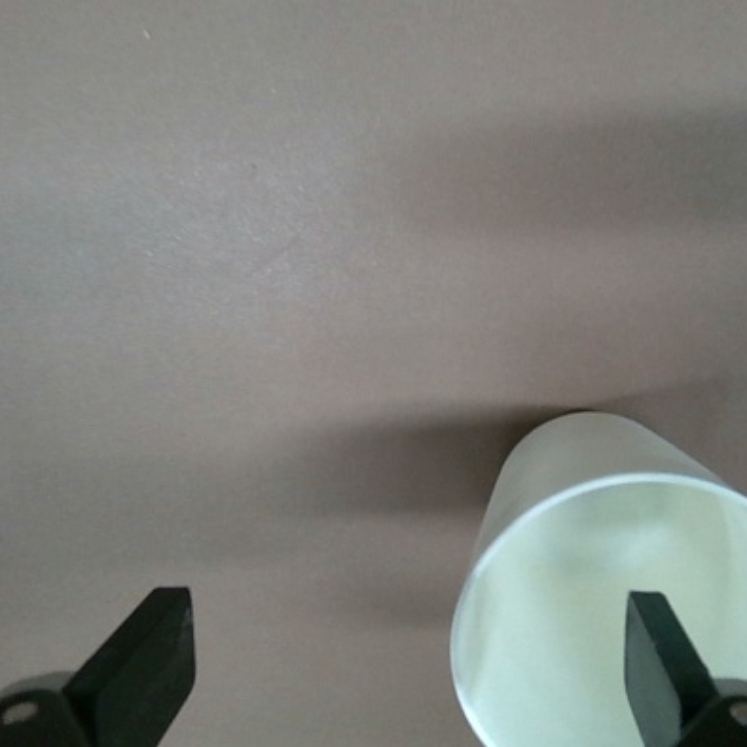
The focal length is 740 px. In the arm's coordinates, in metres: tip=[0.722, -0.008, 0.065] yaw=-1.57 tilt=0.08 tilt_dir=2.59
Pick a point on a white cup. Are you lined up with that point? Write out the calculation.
White cup: pixel (603, 514)
Going straight down, the gripper lands at: (432, 513)
Offset right in the image ~ 0.054 m
Offset up in the image ~ 0.001 m
Image right, in the arm's axes = (cos(yaw), sin(yaw)) = (cos(-1.57), sin(-1.57)) = (0.001, -1.000)
Image up, in the arm's axes = (-sin(yaw), cos(yaw)) = (1.000, 0.001)
Move = offset right * image right + offset up * image up = 0.054 * (0.001, -1.000) + 0.001 * (1.000, 0.001) = (0.001, -0.054) m
Target = tip + move = (0.722, -0.008) + (0.001, -0.054) = (0.723, -0.062) m
Distance to move = sqrt(0.001**2 + (-0.054)**2) = 0.054 m
Lined up (within 0.02 m)? 0.054 >= 0.02, so no
